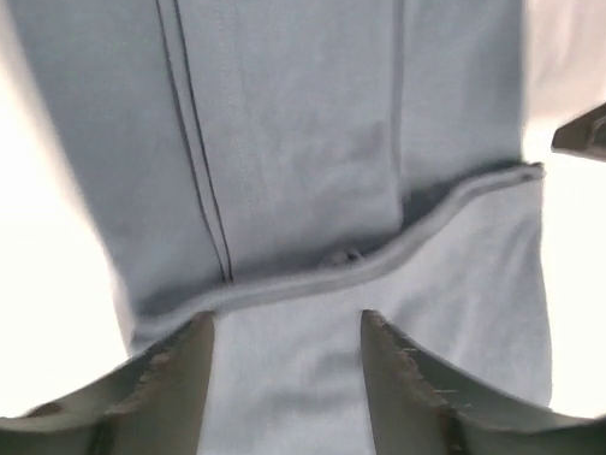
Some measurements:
From the hand's current position, the grey cloth at column 257, row 125 is to the left.
Along the gripper's pointing direction, the grey cloth at column 257, row 125 lies ahead of the fingertips by 93 millimetres.
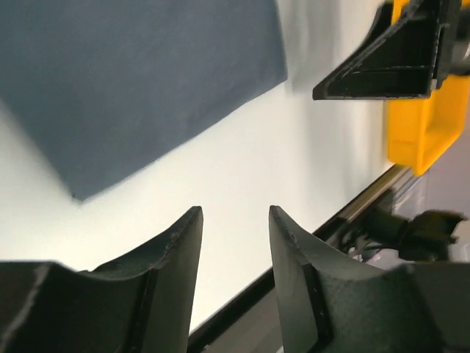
From the hand's current position, the grey cloth at column 110, row 82 is to the left.
Along the gripper's pointing direction, the grey cloth at column 110, row 82 lies ahead of the fingertips by 97 millimetres.
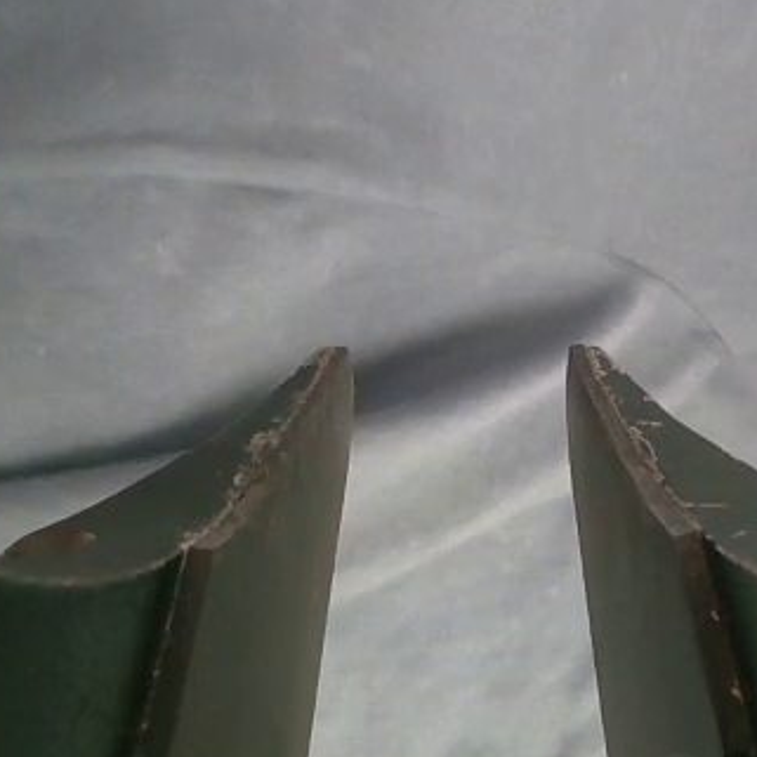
From the hand's current position, the grey cloth at column 203, row 76 is to the left.
Along the gripper's pointing direction, the grey cloth at column 203, row 76 lies ahead of the fingertips by 69 millimetres.
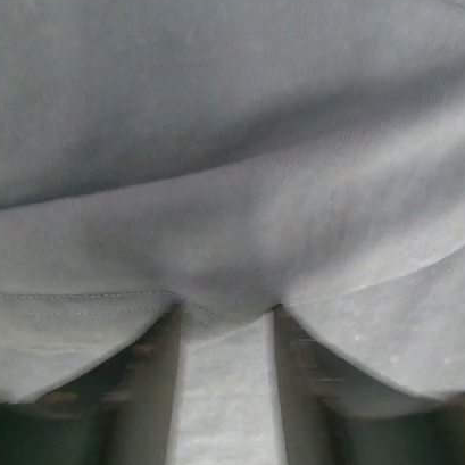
From the hand's current position, the grey cloth at column 360, row 156 is to the right.
Along the gripper's pointing direction, the grey cloth at column 360, row 156 lies ahead of the fingertips by 20 millimetres.
